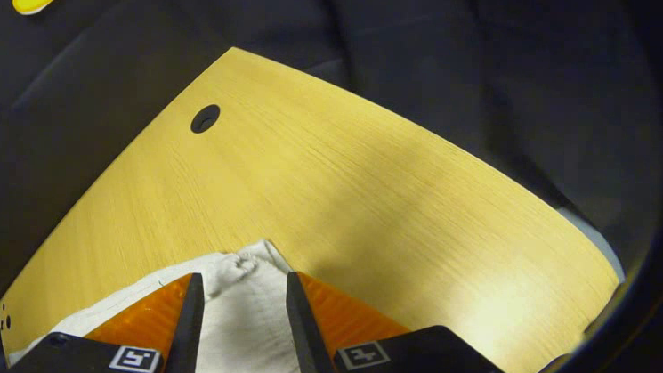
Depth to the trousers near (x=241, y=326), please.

7.2 inches.

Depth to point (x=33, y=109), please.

8.0 inches.

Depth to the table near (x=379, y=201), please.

8.8 inches.

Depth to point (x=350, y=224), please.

8.8 inches.

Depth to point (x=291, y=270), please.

8.5 inches.

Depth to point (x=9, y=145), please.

7.7 inches.

